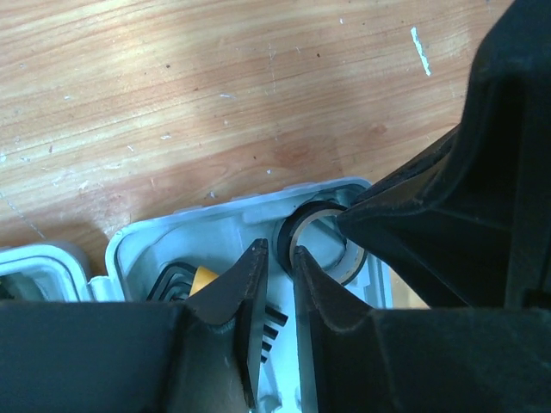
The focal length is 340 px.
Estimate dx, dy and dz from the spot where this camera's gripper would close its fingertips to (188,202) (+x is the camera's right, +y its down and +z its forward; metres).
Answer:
(-0.042, -0.022, 0.008)

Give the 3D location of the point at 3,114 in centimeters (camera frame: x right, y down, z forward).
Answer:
(-11.0, -3.8, 13.2)

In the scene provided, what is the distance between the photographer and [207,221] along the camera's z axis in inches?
5.96

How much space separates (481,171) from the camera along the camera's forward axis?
6.1 cm

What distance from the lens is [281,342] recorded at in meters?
0.162

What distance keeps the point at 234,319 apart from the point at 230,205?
7.6 cm

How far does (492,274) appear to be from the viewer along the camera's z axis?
0.092 meters

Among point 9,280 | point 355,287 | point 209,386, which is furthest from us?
point 355,287

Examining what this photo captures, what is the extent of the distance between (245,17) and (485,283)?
143mm

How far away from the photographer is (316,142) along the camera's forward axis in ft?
0.556

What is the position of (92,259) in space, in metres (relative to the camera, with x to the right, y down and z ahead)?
(-0.084, 0.022, 0.149)

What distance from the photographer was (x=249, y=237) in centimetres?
16.0

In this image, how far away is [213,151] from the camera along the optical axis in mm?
156

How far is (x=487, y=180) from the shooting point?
0.063 meters

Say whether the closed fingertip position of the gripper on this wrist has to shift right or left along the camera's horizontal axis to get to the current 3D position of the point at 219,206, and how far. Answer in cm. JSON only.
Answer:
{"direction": "left", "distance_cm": 2.4}

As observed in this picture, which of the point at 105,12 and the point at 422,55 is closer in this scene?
the point at 105,12

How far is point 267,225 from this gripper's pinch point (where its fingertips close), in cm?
1.6

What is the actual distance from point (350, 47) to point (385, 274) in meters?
0.115

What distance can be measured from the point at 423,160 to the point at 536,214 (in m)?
0.059

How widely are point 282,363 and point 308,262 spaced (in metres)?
0.074

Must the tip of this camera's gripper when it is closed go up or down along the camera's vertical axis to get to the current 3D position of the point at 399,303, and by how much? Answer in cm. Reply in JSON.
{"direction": "down", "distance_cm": 3.7}

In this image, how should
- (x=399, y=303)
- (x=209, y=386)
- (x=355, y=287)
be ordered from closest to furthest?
(x=209, y=386) → (x=355, y=287) → (x=399, y=303)

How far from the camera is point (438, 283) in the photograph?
118 millimetres

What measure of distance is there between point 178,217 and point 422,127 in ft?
0.453

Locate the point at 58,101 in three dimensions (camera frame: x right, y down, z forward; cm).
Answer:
(-9.1, -4.4, 13.6)

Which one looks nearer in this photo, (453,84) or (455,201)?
(455,201)

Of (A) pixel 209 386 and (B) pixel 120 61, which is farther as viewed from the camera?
(B) pixel 120 61
